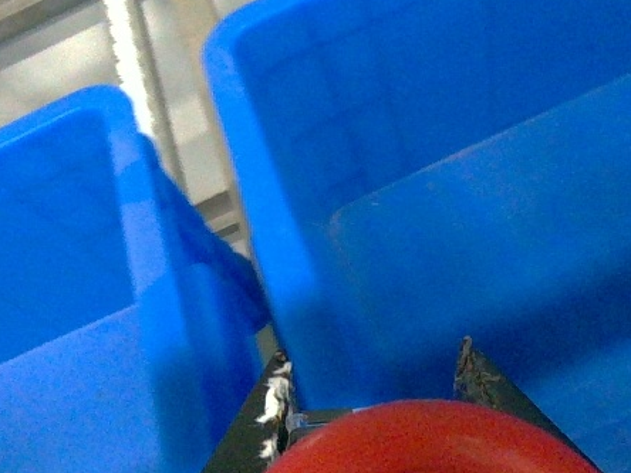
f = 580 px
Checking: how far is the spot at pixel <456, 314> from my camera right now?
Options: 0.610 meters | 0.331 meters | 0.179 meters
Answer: 0.331 meters
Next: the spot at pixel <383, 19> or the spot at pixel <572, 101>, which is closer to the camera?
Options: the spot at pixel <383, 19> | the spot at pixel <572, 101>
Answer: the spot at pixel <383, 19>
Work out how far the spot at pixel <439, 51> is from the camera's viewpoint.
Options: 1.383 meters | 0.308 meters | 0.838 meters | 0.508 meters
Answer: 0.308 meters
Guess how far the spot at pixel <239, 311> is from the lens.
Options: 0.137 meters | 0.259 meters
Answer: 0.259 meters
